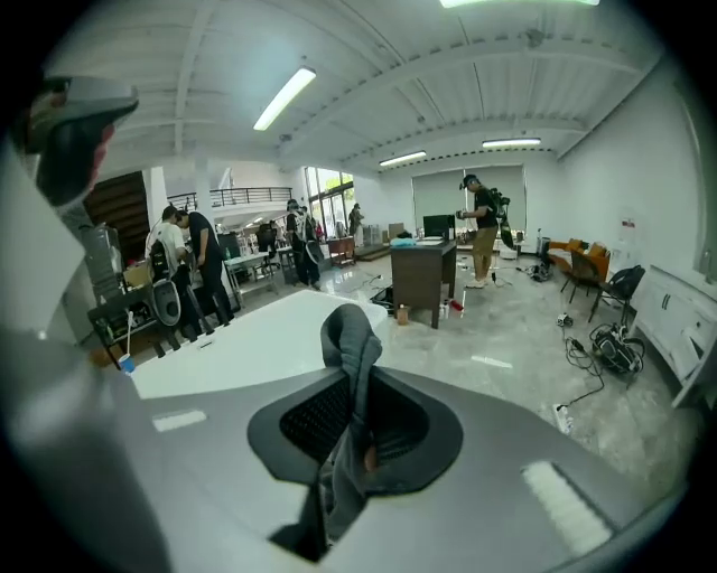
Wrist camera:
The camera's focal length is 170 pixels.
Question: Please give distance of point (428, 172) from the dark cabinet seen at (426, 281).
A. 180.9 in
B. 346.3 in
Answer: A.

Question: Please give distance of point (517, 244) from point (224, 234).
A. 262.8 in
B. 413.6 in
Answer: A.

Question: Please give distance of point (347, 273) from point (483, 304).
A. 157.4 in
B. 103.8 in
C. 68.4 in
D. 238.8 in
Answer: B.

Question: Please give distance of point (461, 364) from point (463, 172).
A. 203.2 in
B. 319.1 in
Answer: A.

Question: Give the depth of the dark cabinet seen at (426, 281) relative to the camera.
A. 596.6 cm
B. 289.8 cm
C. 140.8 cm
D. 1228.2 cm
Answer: C.

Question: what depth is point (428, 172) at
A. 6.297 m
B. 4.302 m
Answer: B.

